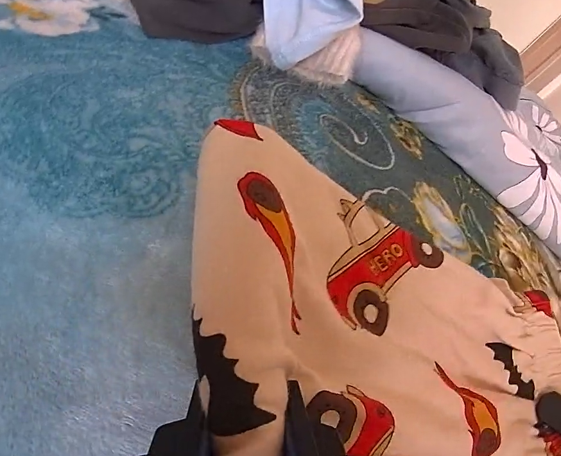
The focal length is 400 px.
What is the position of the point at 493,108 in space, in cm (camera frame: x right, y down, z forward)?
(25.9, -15.2, 41.5)

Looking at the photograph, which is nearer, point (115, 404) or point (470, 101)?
point (115, 404)

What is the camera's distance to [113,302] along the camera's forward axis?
0.450ft

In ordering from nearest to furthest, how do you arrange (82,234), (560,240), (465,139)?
1. (82,234)
2. (465,139)
3. (560,240)

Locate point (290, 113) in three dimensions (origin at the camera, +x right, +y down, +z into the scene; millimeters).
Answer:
(8, -85, 284)

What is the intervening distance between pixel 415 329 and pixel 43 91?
231 mm

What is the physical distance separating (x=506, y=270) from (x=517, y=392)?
0.642ft

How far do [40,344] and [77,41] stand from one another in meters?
0.21

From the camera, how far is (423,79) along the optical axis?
0.36m

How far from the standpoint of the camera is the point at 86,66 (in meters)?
0.21

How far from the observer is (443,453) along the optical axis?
14.7cm

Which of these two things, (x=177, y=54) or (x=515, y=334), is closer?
(x=515, y=334)

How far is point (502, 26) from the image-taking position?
4.578 feet

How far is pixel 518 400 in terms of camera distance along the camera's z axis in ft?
0.60

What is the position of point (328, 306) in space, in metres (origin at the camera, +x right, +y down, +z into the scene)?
(0.020, 0.032, 0.158)

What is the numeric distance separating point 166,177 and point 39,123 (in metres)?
0.07

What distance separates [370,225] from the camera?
19.7 centimetres

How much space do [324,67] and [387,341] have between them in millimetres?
198

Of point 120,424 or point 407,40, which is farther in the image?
point 407,40

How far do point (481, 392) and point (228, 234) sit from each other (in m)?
0.16

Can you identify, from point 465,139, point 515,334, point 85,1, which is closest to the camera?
point 515,334

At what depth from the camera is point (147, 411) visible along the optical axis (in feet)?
0.40

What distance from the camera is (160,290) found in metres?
0.15
